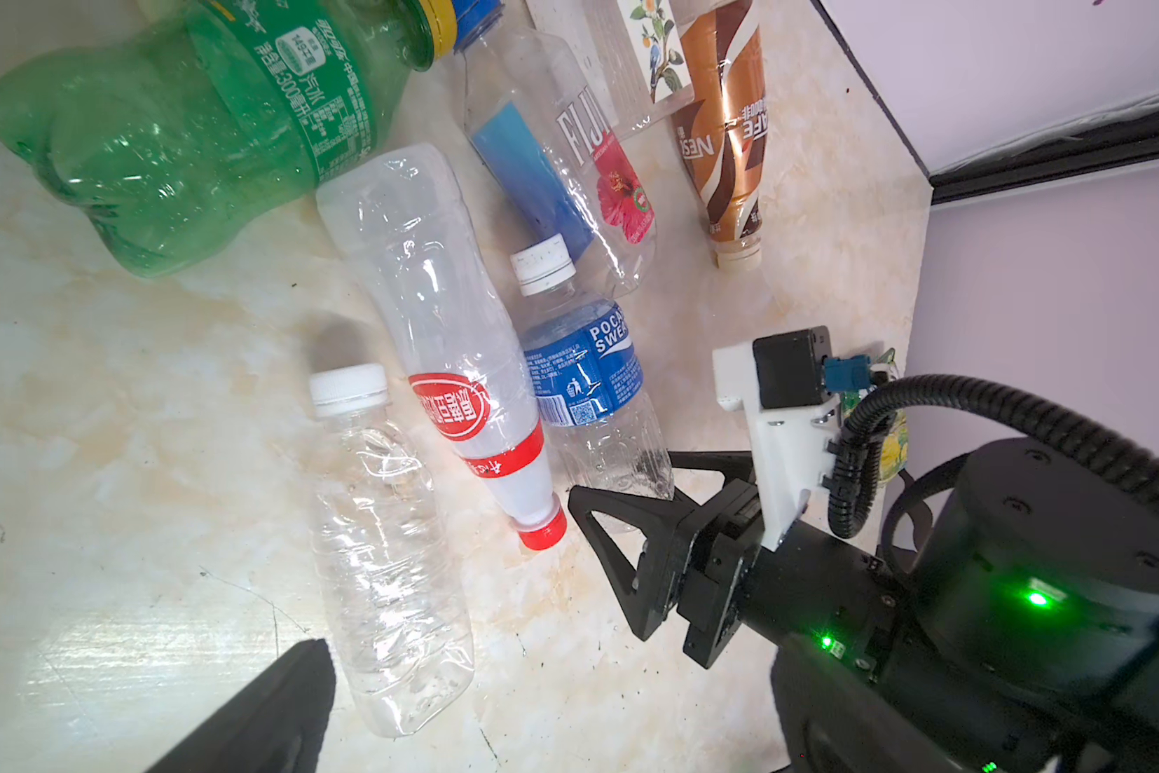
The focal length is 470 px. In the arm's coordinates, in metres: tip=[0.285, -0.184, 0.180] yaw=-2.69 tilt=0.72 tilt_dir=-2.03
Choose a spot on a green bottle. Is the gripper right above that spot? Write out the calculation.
Green bottle: at (181, 139)
Where the gripper would land: (348, 496)
Gap right in the picture: about -0.060 m
Gap up in the picture: about 0.125 m
Picture right, in the arm's axes = (cos(yaw), sin(yaw)) = (cos(-2.69), sin(-2.69)) = (-0.900, -0.436)
Picture up, in the arm's axes = (-sin(yaw), cos(yaw)) = (0.436, -0.900)
Move = gap right * picture right + gap up * picture up = -0.060 * (-0.900, -0.436) + 0.125 * (0.436, -0.900) = (0.108, -0.086) m
New position = tip + move = (0.285, -0.184) + (0.108, -0.086) = (0.393, -0.270) m
Length of the move = sqrt(0.108^2 + (-0.086)^2) = 0.138 m
Lined up (within 0.02 m)? 0.138 >= 0.02, so no
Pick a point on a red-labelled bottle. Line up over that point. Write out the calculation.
Red-labelled bottle: at (474, 407)
Where the gripper would land: (348, 496)
Gap right in the picture: about 0.044 m
Gap up in the picture: about 0.043 m
Picture right, in the arm's axes = (cos(yaw), sin(yaw)) = (cos(-2.69), sin(-2.69)) = (-0.900, -0.436)
Picture up, in the arm's axes = (-sin(yaw), cos(yaw)) = (0.436, -0.900)
Move = gap right * picture right + gap up * picture up = 0.044 * (-0.900, -0.436) + 0.043 * (0.436, -0.900) = (-0.021, -0.058) m
New position = tip + move = (0.285, -0.184) + (-0.021, -0.058) = (0.264, -0.242) m
Length of the move = sqrt((-0.021)^2 + (-0.058)^2) = 0.062 m
Already lined up (within 0.02 m)? 0.062 >= 0.02, so no
